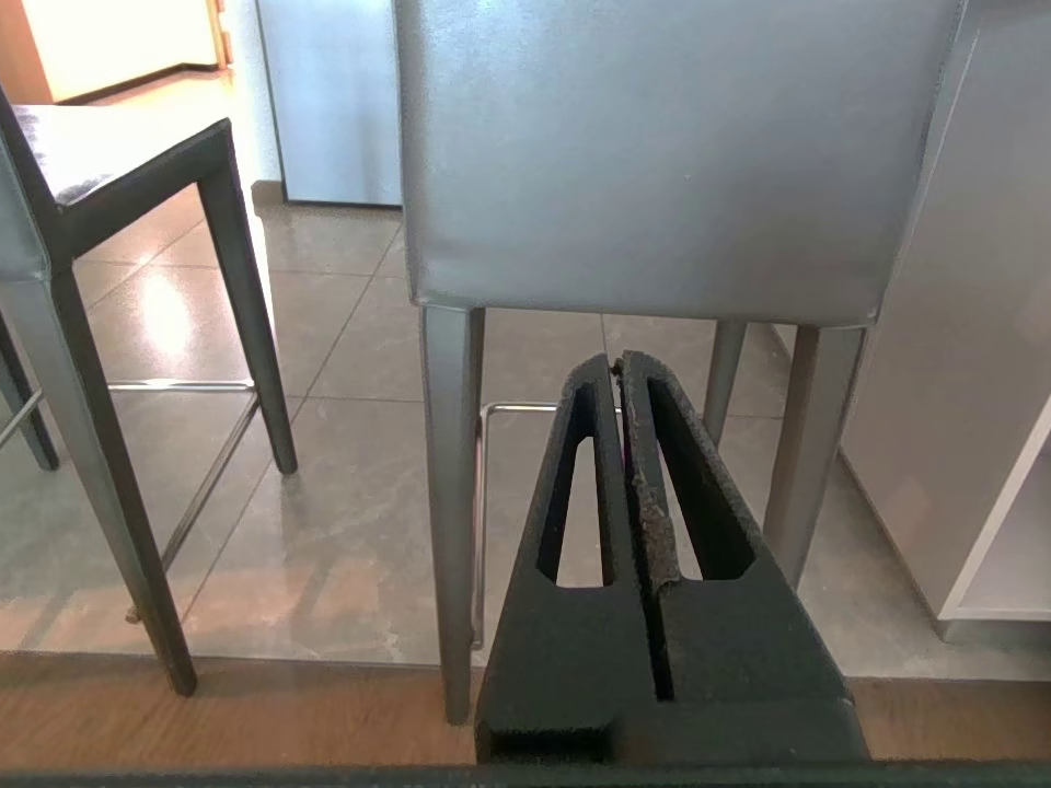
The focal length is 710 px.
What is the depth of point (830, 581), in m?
1.055
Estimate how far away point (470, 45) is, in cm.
46.0
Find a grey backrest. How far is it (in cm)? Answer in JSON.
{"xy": [665, 146], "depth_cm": 49.4}
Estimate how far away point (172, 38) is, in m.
4.088
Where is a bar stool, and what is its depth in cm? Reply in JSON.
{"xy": [3, 184], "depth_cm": 51.6}
